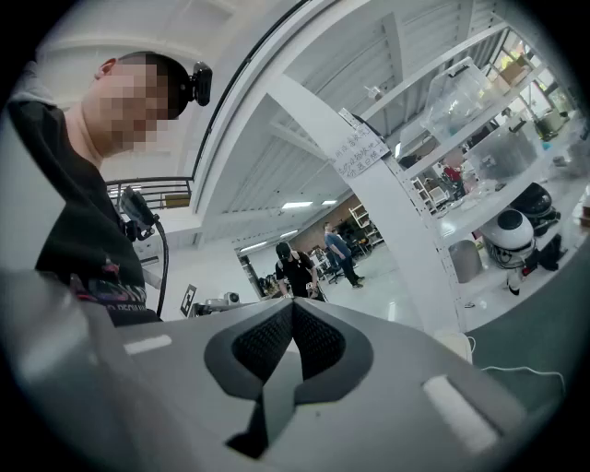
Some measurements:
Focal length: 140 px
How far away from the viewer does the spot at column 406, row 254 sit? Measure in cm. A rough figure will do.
That's 62 cm.
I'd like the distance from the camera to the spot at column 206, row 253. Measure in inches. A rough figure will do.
Roughly 136 in from the viewpoint.
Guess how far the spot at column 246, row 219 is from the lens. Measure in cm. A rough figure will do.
321 cm from the camera.
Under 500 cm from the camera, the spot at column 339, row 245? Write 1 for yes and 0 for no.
1
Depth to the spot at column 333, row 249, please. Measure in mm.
That's 3171 mm.
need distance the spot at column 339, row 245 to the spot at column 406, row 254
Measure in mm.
Around 2604 mm, point to point.
